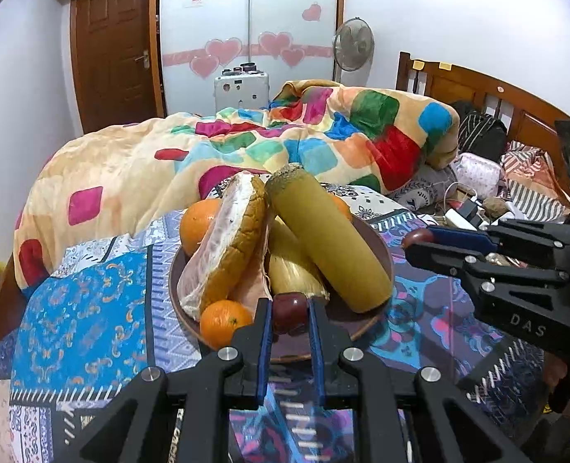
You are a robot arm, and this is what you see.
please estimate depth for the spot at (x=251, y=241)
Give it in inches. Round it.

6 inches

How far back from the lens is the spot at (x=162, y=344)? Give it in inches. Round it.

7 inches

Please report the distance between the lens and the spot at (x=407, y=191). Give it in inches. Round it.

24 inches

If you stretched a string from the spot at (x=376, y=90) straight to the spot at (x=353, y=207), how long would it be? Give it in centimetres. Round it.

54 centimetres

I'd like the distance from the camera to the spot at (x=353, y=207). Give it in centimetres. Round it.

30 centimetres

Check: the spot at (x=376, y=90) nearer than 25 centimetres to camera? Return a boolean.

false

